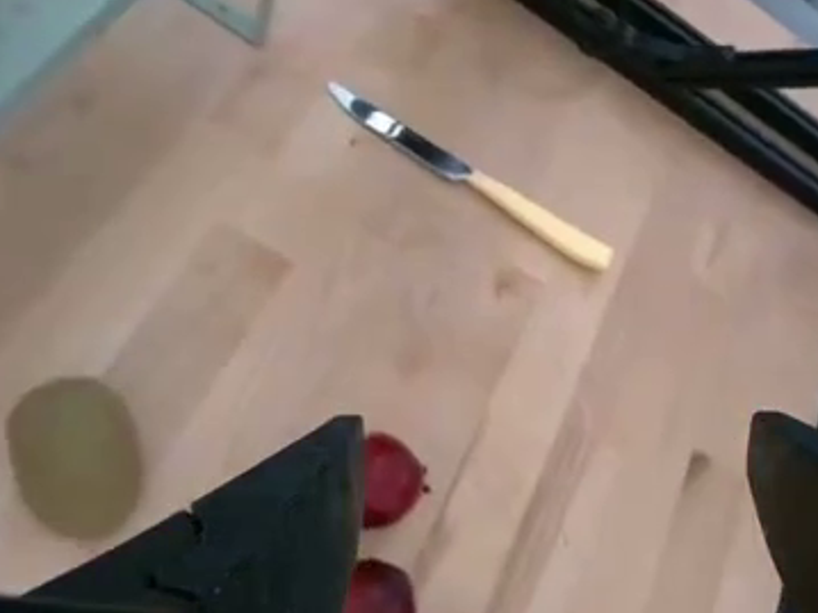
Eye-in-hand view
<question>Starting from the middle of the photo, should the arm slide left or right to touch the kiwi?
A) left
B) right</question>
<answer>A</answer>
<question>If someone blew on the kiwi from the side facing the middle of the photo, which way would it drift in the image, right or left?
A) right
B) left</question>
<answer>B</answer>
